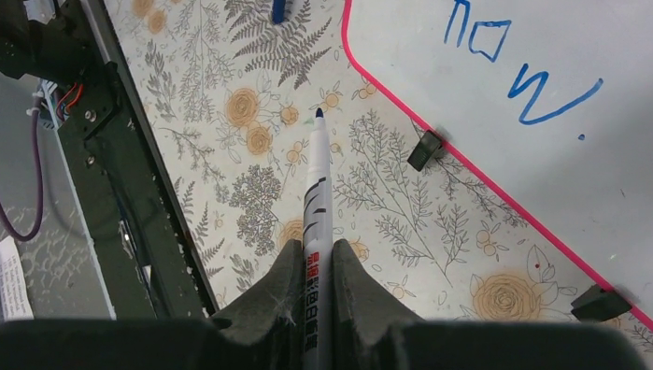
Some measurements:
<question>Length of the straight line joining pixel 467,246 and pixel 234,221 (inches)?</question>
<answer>8.5 in</answer>
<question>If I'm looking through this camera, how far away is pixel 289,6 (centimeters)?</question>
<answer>39.2 cm</answer>
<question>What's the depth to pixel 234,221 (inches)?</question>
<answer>15.4 in</answer>
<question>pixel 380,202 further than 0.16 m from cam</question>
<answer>yes</answer>
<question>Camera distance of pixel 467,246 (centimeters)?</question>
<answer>29.7 cm</answer>
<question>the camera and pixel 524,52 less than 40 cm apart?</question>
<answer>yes</answer>
